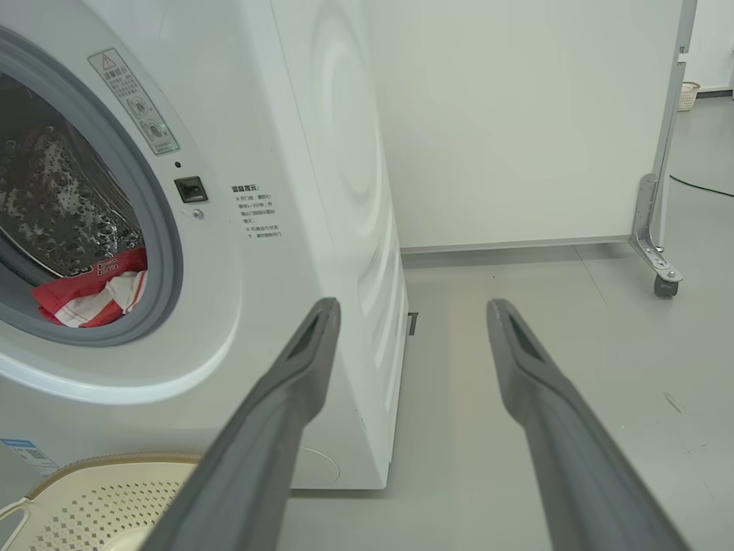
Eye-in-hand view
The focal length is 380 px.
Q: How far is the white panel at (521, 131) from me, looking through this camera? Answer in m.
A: Looks like 0.834 metres.
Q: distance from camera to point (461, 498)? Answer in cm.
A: I'd say 52.5 centimetres.
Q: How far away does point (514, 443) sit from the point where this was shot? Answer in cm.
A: I'd estimate 58.3 centimetres.
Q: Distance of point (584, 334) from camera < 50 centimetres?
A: No
